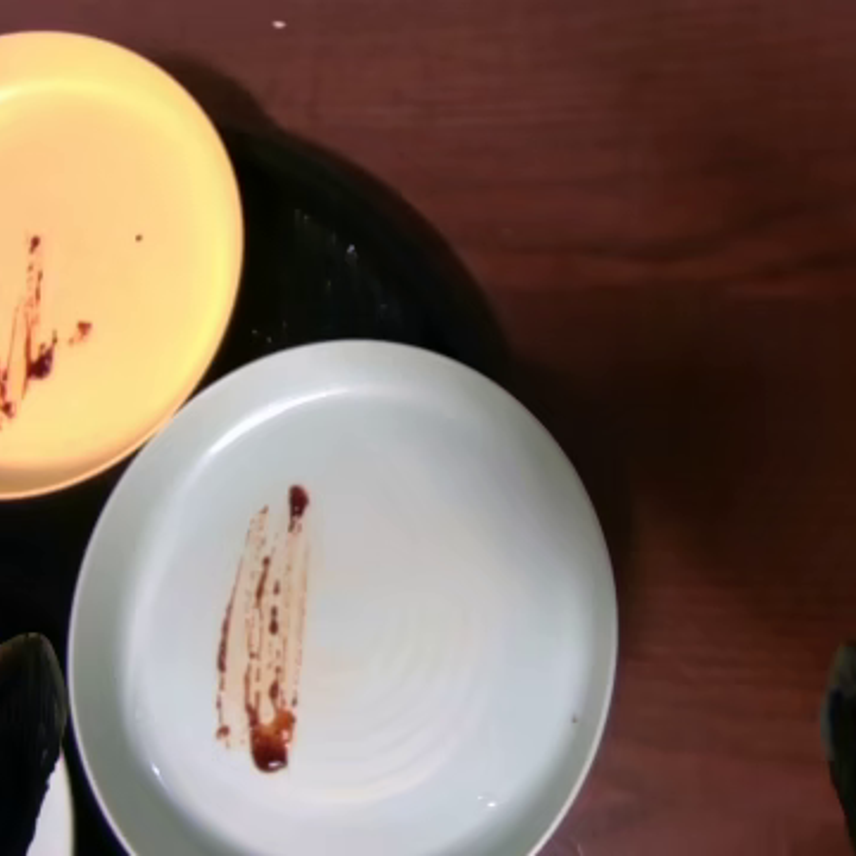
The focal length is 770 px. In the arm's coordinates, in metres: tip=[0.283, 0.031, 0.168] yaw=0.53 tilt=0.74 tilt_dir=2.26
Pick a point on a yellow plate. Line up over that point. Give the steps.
Yellow plate: pixel (20, 257)
Spot straight below the gripper: (501, 681)
Error right in the image ≈ -0.198 m
Error up in the image ≈ 0.163 m
Image right, in the arm's axes = (cos(yaw), sin(yaw)) = (cos(0.53), sin(0.53)) = (0.863, 0.506)
Image up, in the arm's axes = (-sin(yaw), cos(yaw)) = (-0.506, 0.863)
Move = error right × image right + error up × image up = -0.198 × (0.863, 0.506) + 0.163 × (-0.506, 0.863) = (-0.253, 0.040) m
Goal = tip + move = (0.283, 0.031) + (-0.253, 0.040) = (0.030, 0.071) m
Length of the move = √((-0.253)² + 0.040²) = 0.256 m
Lined up already (within 0.02 m)? 0.256 ≥ 0.02, so no
